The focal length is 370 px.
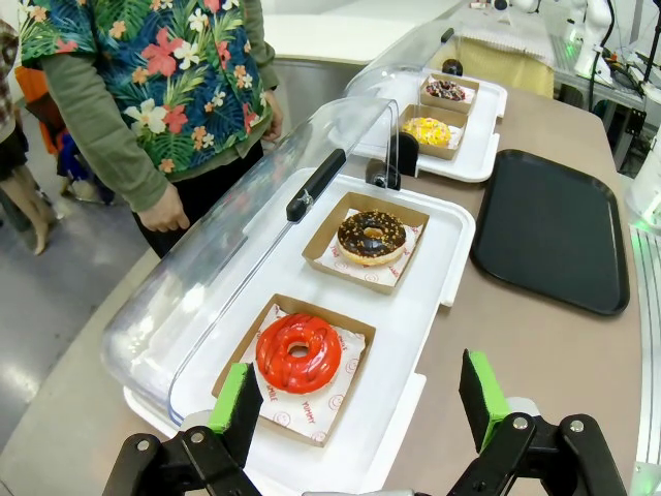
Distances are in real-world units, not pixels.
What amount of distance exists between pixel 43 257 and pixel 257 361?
2272 millimetres

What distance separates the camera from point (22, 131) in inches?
62.50

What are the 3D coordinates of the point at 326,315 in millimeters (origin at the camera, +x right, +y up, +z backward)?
(-4, -71, -424)

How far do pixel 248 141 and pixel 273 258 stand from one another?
1.200 ft

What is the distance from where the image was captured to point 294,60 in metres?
1.13

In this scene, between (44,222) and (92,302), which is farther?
(44,222)

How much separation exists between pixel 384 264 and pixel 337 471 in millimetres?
264

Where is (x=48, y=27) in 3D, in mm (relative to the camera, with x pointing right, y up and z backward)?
(-420, 336, -363)

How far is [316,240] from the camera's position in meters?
0.50

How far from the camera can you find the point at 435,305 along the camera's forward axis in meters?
0.44

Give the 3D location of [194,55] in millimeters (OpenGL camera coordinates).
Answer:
(-238, 348, -565)

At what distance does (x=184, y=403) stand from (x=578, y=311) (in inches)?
20.24

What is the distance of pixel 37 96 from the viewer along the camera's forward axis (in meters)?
1.76

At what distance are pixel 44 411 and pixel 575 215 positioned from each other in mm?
2008

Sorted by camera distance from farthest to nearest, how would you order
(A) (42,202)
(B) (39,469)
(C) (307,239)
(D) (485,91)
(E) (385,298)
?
(A) (42,202)
(B) (39,469)
(D) (485,91)
(C) (307,239)
(E) (385,298)

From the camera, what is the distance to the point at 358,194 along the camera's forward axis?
1.815ft

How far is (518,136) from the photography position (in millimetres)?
724

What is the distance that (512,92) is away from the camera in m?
0.88

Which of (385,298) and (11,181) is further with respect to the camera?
(11,181)

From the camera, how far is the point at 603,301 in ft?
1.43

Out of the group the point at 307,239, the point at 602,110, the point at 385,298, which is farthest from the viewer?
the point at 602,110

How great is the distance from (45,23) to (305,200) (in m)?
0.51
